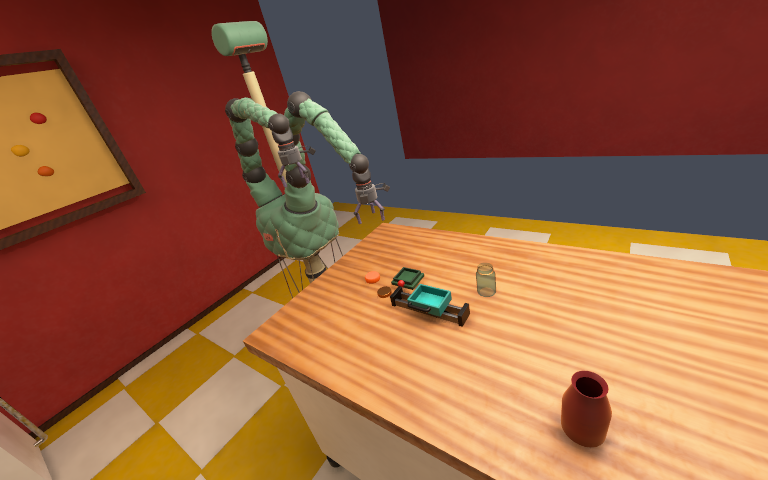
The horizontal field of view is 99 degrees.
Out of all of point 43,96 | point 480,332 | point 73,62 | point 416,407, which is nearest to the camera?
point 416,407

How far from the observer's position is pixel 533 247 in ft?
4.730

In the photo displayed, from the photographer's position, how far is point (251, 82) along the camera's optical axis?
4.876 ft

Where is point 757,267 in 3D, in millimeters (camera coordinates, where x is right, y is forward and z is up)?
(2599, 2283, -191)

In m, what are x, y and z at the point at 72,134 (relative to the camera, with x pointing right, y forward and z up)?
(-2.081, 2.192, 0.705)

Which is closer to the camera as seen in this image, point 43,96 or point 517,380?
point 517,380

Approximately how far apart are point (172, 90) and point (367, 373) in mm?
2876

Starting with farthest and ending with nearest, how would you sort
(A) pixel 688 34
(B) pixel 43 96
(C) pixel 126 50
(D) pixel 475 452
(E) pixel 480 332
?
1. (A) pixel 688 34
2. (C) pixel 126 50
3. (B) pixel 43 96
4. (E) pixel 480 332
5. (D) pixel 475 452

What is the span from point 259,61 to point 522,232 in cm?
312.0

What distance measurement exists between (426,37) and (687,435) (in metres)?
5.525

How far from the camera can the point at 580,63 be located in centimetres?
412.5

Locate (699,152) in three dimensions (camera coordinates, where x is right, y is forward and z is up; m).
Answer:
(3.777, 3.927, 1.047)

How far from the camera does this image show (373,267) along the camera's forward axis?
156.4 centimetres

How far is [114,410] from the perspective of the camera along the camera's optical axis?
2.344m

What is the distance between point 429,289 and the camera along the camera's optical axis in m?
1.240

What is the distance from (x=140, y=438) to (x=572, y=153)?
557.3 cm

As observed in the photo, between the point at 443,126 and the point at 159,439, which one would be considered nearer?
the point at 159,439

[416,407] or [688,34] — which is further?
[688,34]

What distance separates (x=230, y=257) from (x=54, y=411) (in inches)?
64.35

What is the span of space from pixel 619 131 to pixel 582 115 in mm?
494

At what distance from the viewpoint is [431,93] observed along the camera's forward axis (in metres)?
5.389

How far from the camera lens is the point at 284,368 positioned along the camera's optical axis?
3.861 feet

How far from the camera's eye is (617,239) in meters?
2.866
